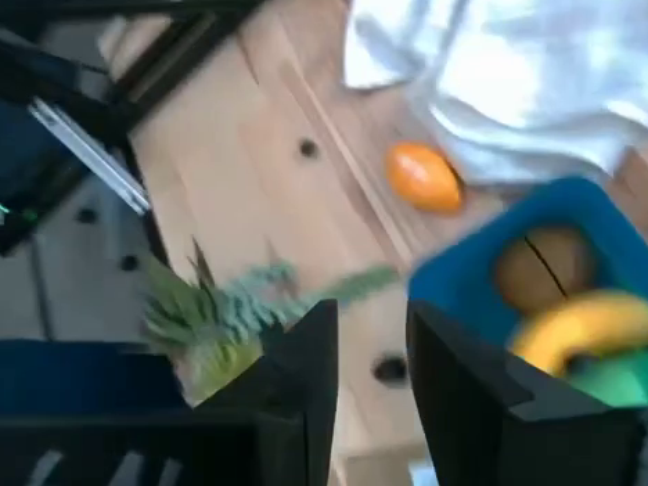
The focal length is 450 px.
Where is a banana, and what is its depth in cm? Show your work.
Pixel: (607, 321)
Edges: (582, 295), (597, 355)
Apparent size = sqrt((597 - 582)^2 + (355 - 295)^2) = 62 px
Actual size ≈ 3.6 cm
Depth = focal length * actual size / apparent size = 450 * 3.6 / 62 = 26.1 cm
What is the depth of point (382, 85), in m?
0.39
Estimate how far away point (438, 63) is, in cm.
33.5
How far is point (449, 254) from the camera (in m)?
0.28
